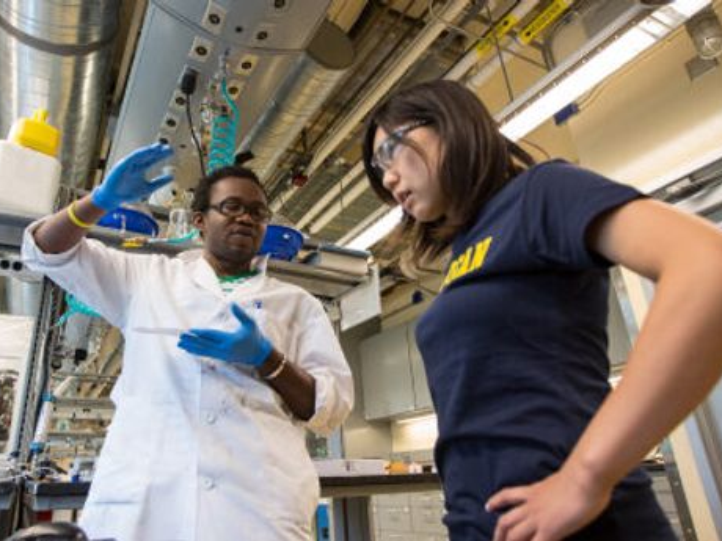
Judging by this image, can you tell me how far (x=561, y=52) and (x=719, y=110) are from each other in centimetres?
82

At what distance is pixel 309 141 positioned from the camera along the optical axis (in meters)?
3.93

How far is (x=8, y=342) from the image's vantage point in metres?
2.29

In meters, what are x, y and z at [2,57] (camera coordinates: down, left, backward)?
(-0.81, 1.36, -1.92)

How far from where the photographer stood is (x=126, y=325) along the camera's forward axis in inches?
48.8

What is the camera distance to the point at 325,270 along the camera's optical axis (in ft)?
6.47

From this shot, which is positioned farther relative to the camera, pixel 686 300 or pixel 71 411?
pixel 71 411

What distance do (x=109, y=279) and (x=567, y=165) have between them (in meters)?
1.01

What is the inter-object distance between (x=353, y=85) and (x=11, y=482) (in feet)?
9.35

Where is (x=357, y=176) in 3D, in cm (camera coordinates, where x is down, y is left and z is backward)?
(-65, 4, -377)

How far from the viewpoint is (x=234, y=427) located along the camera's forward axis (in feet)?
3.55

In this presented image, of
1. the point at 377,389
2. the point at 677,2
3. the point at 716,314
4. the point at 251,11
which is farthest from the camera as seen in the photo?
the point at 377,389

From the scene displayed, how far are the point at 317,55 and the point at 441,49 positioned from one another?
1133mm

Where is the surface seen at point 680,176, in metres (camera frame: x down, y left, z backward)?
(-0.43, -1.45, -2.70)

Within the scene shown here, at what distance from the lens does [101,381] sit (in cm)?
387

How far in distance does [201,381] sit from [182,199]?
157 centimetres

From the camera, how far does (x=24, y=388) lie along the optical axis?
5.05 ft

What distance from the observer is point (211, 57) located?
184 cm

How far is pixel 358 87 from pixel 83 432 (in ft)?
9.98

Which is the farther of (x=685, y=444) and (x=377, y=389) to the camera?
(x=377, y=389)

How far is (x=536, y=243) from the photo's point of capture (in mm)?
648

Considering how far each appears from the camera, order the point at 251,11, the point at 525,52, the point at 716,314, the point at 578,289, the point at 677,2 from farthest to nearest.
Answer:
1. the point at 525,52
2. the point at 677,2
3. the point at 251,11
4. the point at 578,289
5. the point at 716,314

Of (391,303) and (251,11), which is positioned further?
(391,303)
